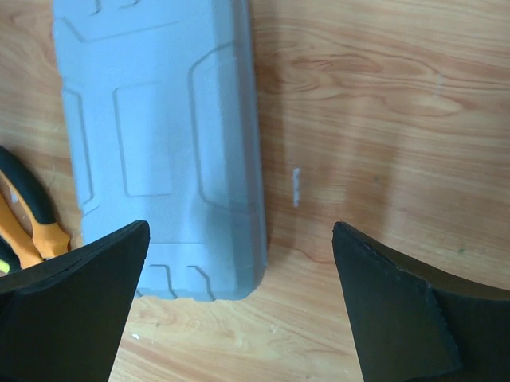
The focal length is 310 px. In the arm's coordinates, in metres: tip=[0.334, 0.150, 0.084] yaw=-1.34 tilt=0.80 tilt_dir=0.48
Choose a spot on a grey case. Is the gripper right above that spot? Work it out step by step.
Grey case: pixel (160, 95)
Going straight down, the gripper lands at: (255, 217)
Error right in the picture ≈ -0.051 m
Error up in the picture ≈ 0.070 m
Picture right, in the arm's axes = (cos(yaw), sin(yaw)) = (cos(-1.34), sin(-1.34)) = (0.229, -0.973)
Picture up, in the arm's axes = (-sin(yaw), cos(yaw)) = (0.973, 0.229)
Move = error right × picture right + error up × picture up = -0.051 × (0.229, -0.973) + 0.070 × (0.973, 0.229) = (0.056, 0.066) m
New position = tip + move = (0.334, 0.150) + (0.056, 0.066) = (0.390, 0.216) m
Length of the move = √(0.056² + 0.066²) = 0.087 m
Lined up (within 0.02 m)? 0.087 ≥ 0.02, so no
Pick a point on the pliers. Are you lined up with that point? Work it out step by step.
Pliers: pixel (21, 251)
Going straight down, the gripper lands at: (255, 217)
Error right in the picture ≈ -0.206 m
Error up in the picture ≈ -0.042 m
Picture right, in the arm's axes = (cos(yaw), sin(yaw)) = (cos(-1.34), sin(-1.34)) = (0.229, -0.973)
Picture up, in the arm's axes = (-sin(yaw), cos(yaw)) = (0.973, 0.229)
Move = error right × picture right + error up × picture up = -0.206 × (0.229, -0.973) + (-0.042) × (0.973, 0.229) = (-0.088, 0.191) m
New position = tip + move = (0.334, 0.150) + (-0.088, 0.191) = (0.246, 0.341) m
Length of the move = √((-0.088)² + 0.191²) = 0.210 m
Lined up (within 0.02 m)? 0.210 ≥ 0.02, so no
